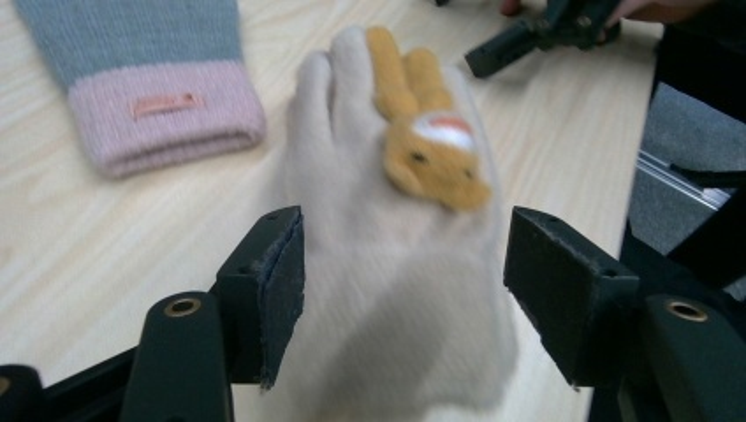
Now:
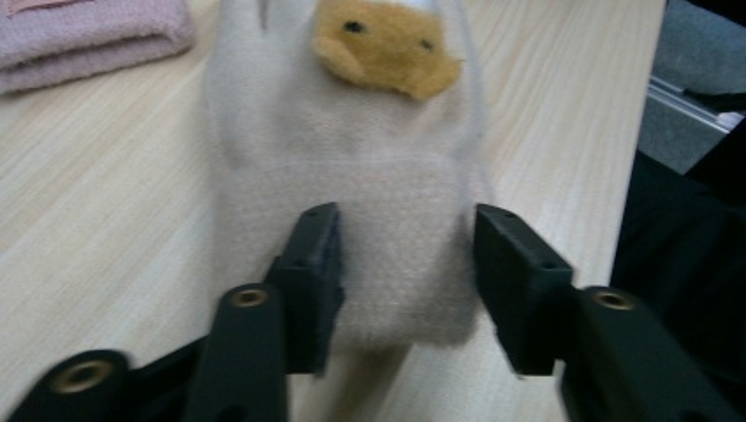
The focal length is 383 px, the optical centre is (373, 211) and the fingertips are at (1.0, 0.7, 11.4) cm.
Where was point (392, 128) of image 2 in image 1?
[436, 230]
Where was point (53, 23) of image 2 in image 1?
[166, 125]
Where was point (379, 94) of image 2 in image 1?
[429, 204]
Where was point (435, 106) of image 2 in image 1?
[467, 215]
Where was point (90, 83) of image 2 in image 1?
[181, 167]
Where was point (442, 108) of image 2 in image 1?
[473, 217]
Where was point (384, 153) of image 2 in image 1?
[431, 249]
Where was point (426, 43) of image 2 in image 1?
[468, 172]
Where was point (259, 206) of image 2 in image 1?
[331, 286]
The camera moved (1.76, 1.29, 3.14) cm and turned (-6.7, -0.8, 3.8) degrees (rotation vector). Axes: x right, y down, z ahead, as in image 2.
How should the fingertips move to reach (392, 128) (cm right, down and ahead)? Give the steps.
In image 1: (436, 230)
Lens distortion: small
Without the rotation = (436, 230) rotated by (6.7, 0.8, -3.8) degrees = (441, 181)
Shift in y = 181 - 128 = 53 px
Pixels from centre = 181 - 211 = -30 px
Depth = (focal length · move down - pixels from centre · move ahead) / shift = (383 · 1.29 - (-30) · 3.14) / 53 = (494.07 - (-94.2)) / 53 = 588.27 / 53 = 11.1 cm
Right of the camera = (x - centre x) · depth / focal length = (392 - 373) · 11.1 / 383 = 0.6 cm
Down from the camera = (y - centre y) · depth / focal length = (128 - 211) · 11.1 / 383 = -2.4 cm
From the fingertips = (right, down, depth) - fingertips = (0.6, -2.4, 11.1) - (1.0, 0.7, 11.4) = (-0.4, -3.1, -0.3) cm
Between the fingers? no
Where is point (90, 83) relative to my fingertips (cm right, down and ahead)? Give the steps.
In image 1: (181, 167)
Lens distortion: small
Without the rotation = (181, 167) rotated by (6.7, 0.8, -3.8) degrees = (180, 134)
Shift in x = 180 - 90 = 90 px
Pixels from centre = 180 - 373 = -193 px
Depth = (focal length · move right - pixels from centre · move ahead) / shift = (383 · 1.76 - (-193) · 3.14) / 90 = (674.08 - (-606.02)) / 90 = 1280.1 / 90 = 14.2 cm
Right of the camera = (x - centre x) · depth / focal length = (90 - 373) · 14.2 / 383 = -10.5 cm
Down from the camera = (y - centre y) · depth / focal length = (83 - 211) · 14.2 / 383 = -4.7 cm
From the fingertips = (right, down, depth) - fingertips = (-10.5, -4.7, 14.2) - (1.0, 0.7, 11.4) = (-11.5, -5.4, 2.8) cm
Between the fingers? no
